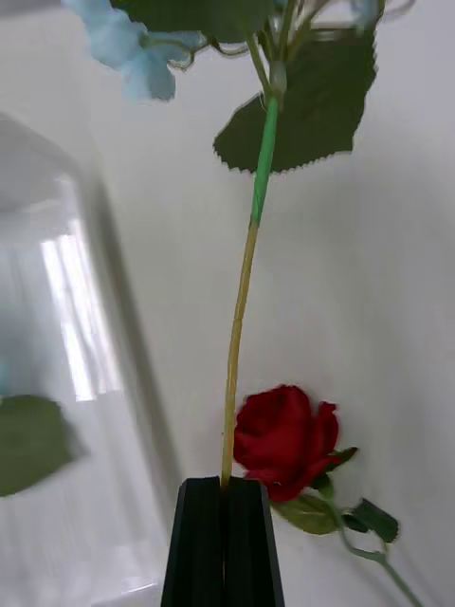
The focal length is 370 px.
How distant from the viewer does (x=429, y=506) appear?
0.300m

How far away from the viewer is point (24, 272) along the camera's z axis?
11.83 inches

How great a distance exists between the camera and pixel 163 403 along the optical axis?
30.5cm

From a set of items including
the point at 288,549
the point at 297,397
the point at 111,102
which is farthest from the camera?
the point at 111,102

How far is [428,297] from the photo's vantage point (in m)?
0.317

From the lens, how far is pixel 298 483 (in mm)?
244

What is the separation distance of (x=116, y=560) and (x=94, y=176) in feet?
1.025

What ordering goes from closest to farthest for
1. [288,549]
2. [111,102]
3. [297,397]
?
[297,397] → [288,549] → [111,102]

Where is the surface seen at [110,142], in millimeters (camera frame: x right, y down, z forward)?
(-102, -143, 328)

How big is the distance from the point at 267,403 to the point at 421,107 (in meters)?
0.299

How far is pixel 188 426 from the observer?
0.304 metres

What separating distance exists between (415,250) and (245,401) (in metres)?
0.195

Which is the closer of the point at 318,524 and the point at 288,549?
the point at 318,524

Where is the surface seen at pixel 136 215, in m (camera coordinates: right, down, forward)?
(-0.076, -0.076, 0.321)

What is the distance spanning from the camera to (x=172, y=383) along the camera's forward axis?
0.307 metres

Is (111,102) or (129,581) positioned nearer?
(129,581)

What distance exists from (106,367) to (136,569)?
15.5 centimetres

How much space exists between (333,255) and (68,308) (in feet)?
0.737

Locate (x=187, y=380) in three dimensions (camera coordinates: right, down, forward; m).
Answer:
(-0.032, 0.064, 0.307)

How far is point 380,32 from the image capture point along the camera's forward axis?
0.342m

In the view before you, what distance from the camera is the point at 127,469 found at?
28.7cm

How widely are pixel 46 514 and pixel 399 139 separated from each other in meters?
0.430
